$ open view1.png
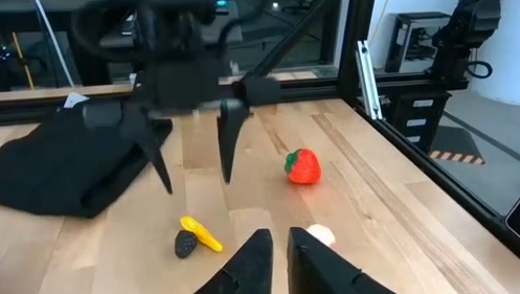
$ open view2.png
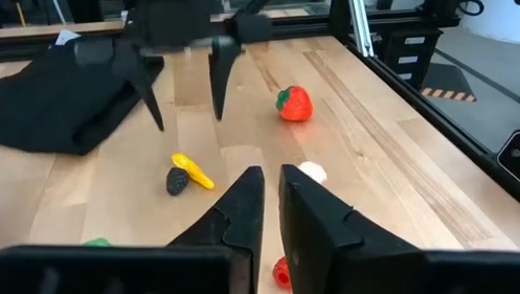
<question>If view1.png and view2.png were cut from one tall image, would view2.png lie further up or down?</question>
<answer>down</answer>
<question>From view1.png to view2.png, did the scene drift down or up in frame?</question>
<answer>up</answer>
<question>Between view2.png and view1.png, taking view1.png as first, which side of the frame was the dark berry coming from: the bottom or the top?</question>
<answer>the bottom</answer>
